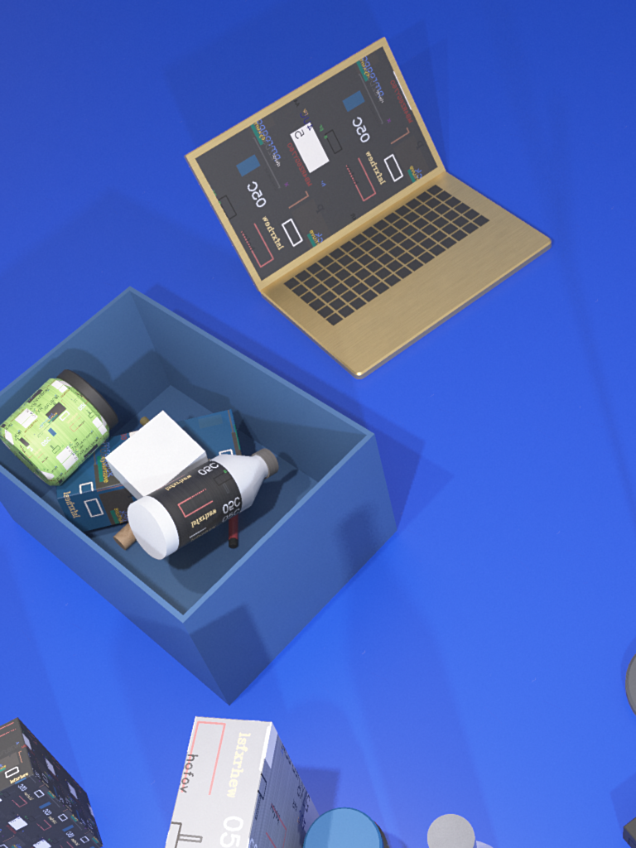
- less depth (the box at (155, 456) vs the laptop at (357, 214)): box
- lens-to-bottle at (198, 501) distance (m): 1.114
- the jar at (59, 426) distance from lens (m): 1.172
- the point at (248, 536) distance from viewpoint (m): 1.251
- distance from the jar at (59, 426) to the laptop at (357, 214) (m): 0.559
